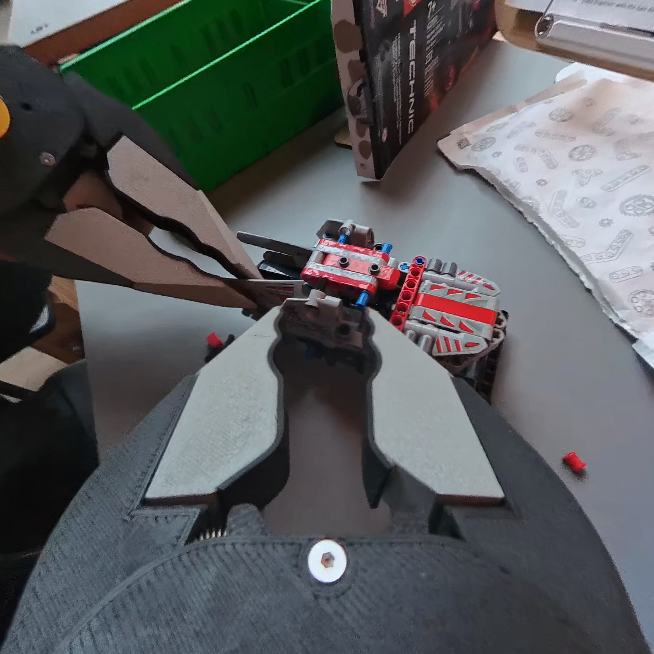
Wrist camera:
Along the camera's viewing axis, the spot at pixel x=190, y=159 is 34.2 centimetres out.
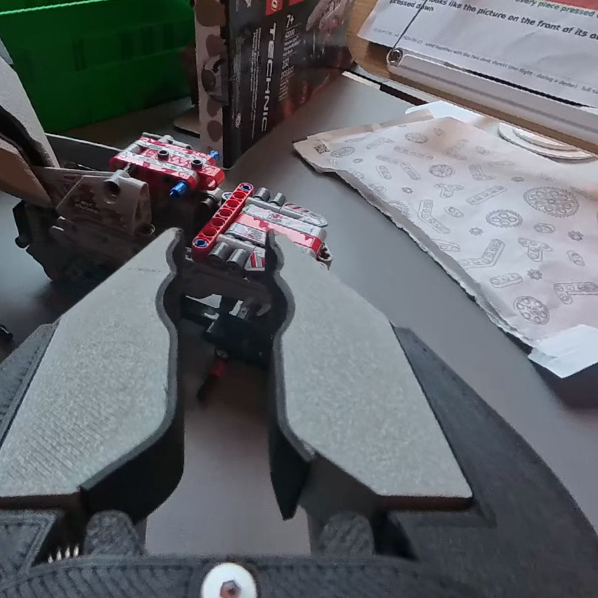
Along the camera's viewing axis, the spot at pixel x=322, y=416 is 7.8 centimetres out.
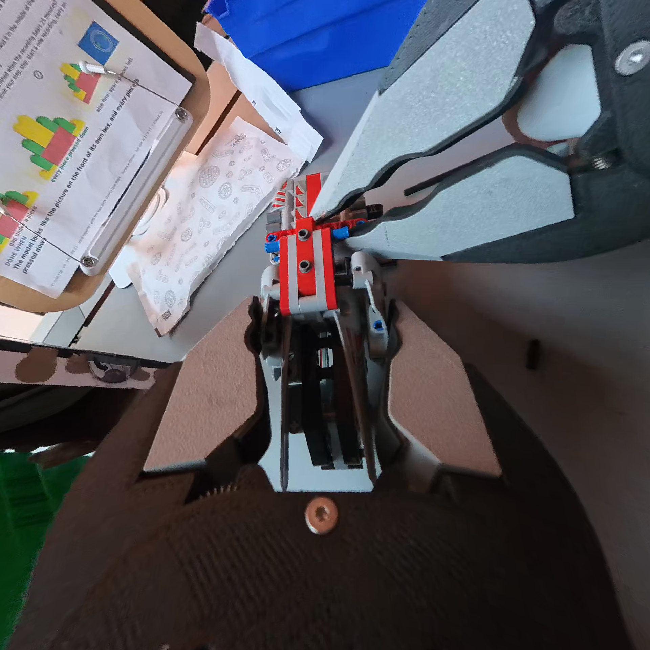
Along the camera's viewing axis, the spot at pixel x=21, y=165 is 26.6 centimetres out.
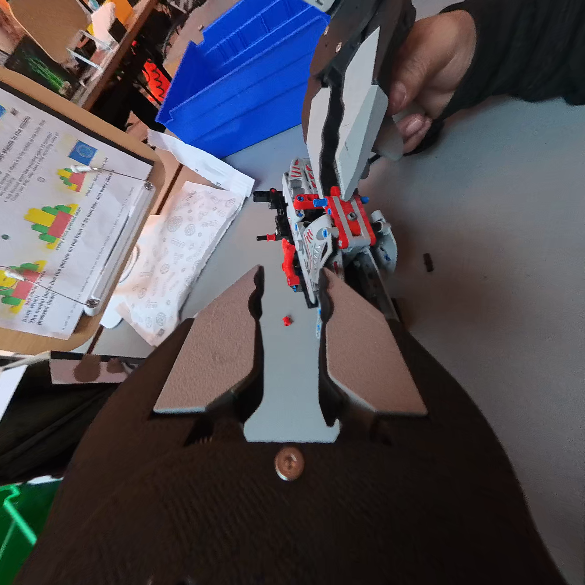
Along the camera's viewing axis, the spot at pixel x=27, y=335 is 29.8 centimetres out.
